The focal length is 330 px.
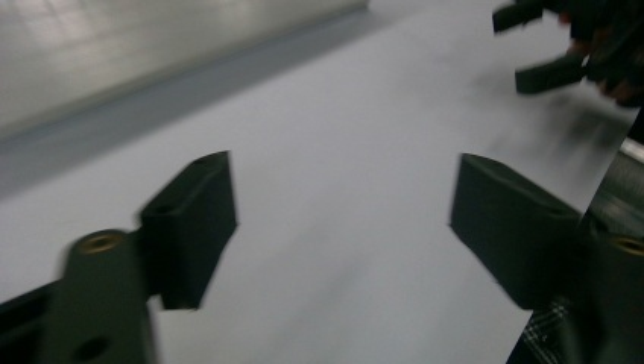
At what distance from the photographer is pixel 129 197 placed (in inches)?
7.64

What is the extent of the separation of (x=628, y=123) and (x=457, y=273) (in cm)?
26.7

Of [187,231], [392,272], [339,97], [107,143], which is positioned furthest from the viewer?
[339,97]

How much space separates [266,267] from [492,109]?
24.8 centimetres

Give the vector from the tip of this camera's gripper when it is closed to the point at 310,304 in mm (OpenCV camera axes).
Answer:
(-16, 62, 60)

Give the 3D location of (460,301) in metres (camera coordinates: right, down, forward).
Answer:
(0.078, 0.067, 0.184)

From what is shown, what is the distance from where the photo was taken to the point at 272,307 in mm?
168

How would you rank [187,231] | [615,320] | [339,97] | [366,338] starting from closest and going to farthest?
[615,320]
[187,231]
[366,338]
[339,97]

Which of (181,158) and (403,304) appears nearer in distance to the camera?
(403,304)

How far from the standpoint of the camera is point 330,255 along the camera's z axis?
0.190m

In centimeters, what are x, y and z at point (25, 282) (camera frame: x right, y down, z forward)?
(-14.4, 4.9, 15.8)

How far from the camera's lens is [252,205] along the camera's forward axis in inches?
7.98

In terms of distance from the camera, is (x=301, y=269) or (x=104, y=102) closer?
(x=301, y=269)

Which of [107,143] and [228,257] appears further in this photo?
[107,143]

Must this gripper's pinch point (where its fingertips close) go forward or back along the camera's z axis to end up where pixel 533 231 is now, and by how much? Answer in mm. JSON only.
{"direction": "back", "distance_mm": 34}

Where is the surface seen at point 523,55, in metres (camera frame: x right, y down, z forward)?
(0.226, -0.143, 0.368)

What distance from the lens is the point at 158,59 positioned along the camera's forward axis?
258 mm

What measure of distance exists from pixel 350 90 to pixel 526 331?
8.39 inches

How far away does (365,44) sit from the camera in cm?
33.6

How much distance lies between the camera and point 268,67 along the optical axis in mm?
290

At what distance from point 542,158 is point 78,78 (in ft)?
1.185

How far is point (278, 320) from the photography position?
164 millimetres

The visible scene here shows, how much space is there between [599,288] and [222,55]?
297 mm

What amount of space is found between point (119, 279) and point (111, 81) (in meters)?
0.231

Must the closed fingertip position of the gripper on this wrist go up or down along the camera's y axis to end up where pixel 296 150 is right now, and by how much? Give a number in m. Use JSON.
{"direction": "up", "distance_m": 0.024}

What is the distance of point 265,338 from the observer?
0.158m

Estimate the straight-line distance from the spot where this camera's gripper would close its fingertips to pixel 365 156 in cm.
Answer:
13.3
